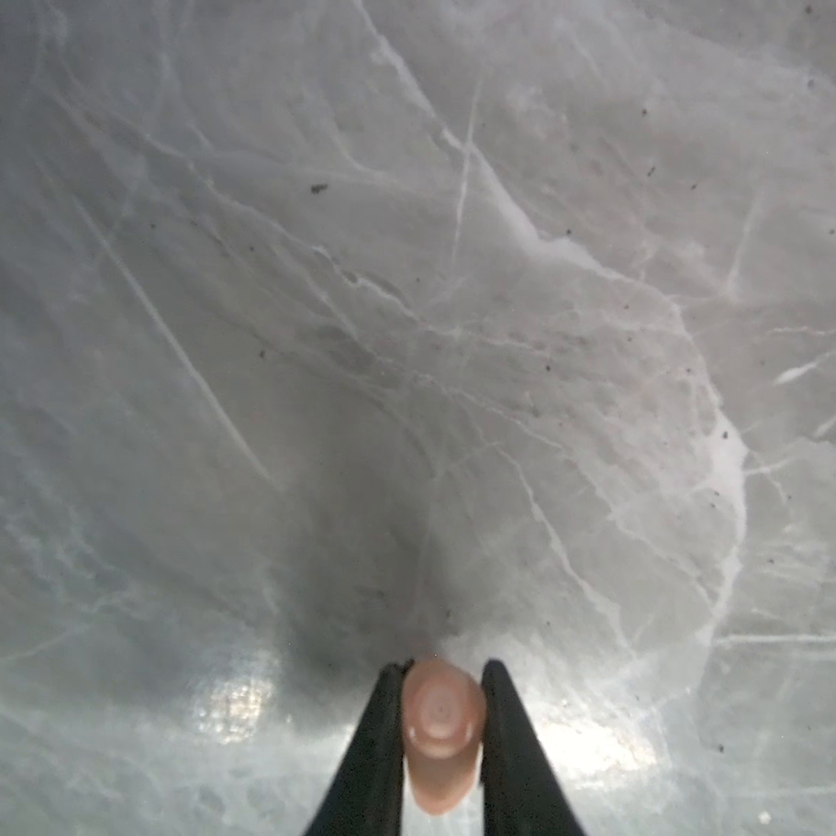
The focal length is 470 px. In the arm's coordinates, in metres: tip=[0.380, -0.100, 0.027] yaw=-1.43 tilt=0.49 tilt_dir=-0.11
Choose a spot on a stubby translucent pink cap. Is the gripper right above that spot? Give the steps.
Stubby translucent pink cap: pixel (439, 722)
Spot straight below the gripper: (451, 685)
Error right in the image ≈ -0.004 m
Error up in the image ≈ 0.002 m
Image right, in the arm's axes = (cos(yaw), sin(yaw)) = (cos(-1.43), sin(-1.43)) = (0.140, -0.990)
Image up, in the arm's axes = (-sin(yaw), cos(yaw)) = (0.990, 0.140)
Move = error right × image right + error up × image up = -0.004 × (0.140, -0.990) + 0.002 × (0.990, 0.140) = (0.001, 0.004) m
Goal = tip + move = (0.380, -0.100) + (0.001, 0.004) = (0.381, -0.096) m
Distance to move = √(0.001² + 0.004²) = 0.004 m
Lined up (within 0.02 m)? 0.004 < 0.02, so yes
